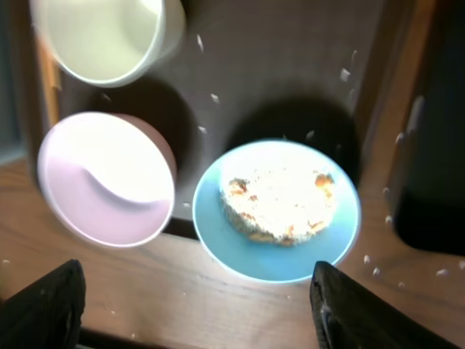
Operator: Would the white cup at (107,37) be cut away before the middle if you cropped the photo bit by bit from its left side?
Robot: Yes.
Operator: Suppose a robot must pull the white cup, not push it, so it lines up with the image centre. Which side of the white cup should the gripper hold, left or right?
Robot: Right.
